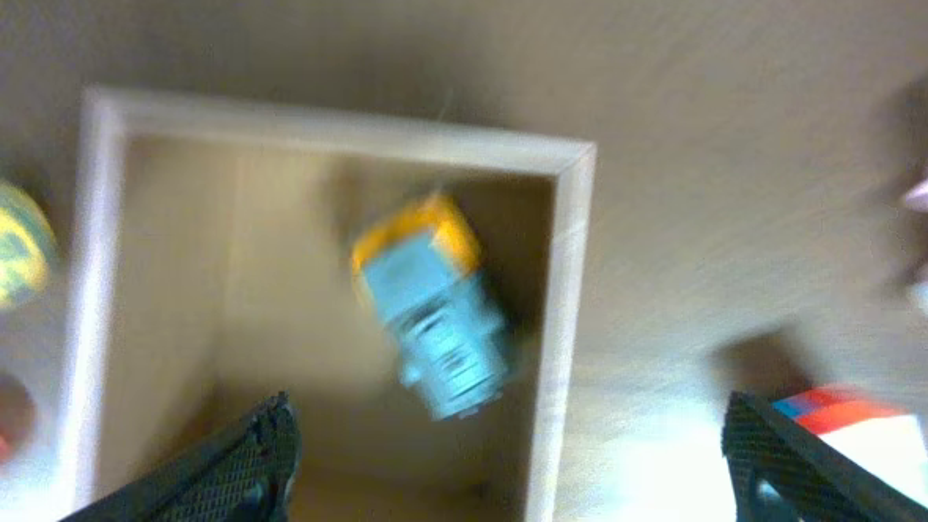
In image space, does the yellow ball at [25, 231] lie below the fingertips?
No.

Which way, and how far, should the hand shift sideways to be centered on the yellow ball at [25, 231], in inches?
My estimate is 9.7 in left.

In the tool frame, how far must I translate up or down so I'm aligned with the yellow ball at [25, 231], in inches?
It's 1.4 in down.

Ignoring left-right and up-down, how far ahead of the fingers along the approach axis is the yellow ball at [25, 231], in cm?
Around 16.6 cm forward.

